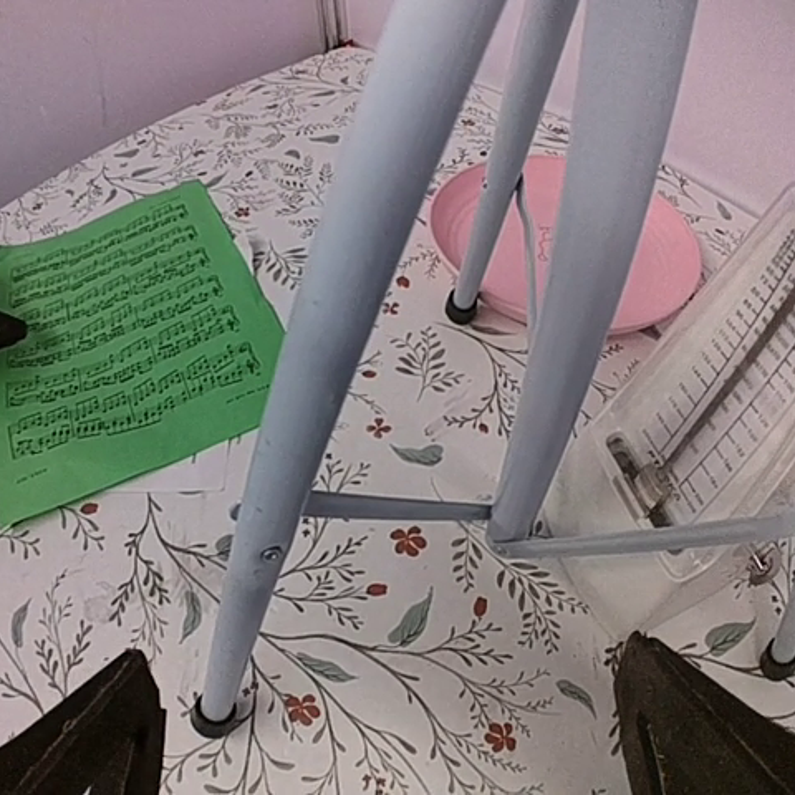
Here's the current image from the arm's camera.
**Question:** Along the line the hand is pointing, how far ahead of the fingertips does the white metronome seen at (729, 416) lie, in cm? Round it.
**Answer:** 8 cm

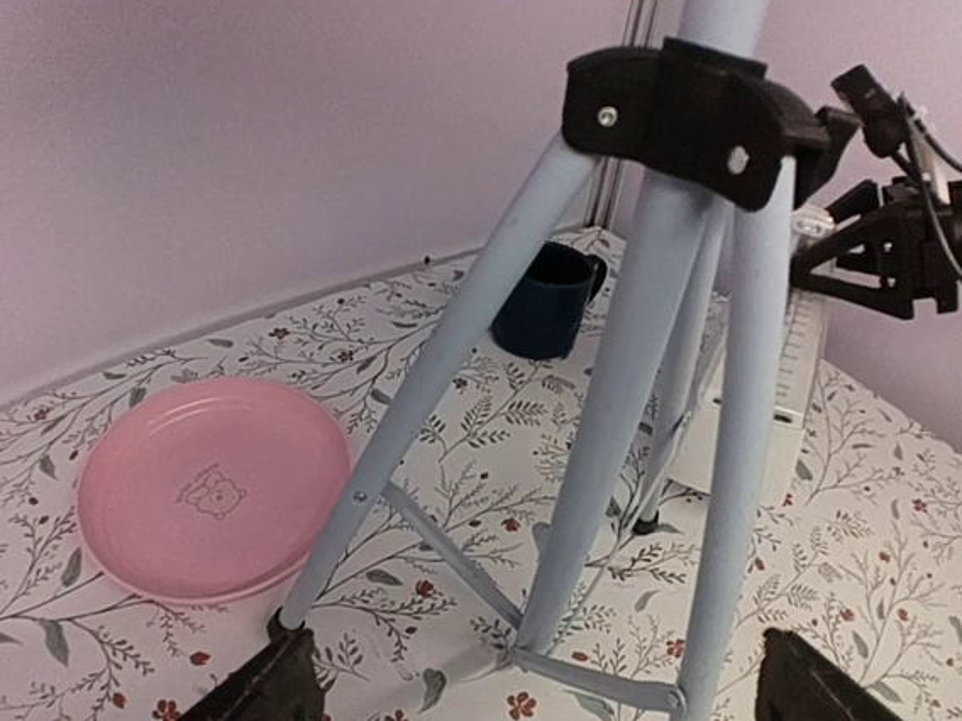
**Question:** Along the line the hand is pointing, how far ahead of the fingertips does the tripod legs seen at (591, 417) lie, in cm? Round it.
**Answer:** 9 cm

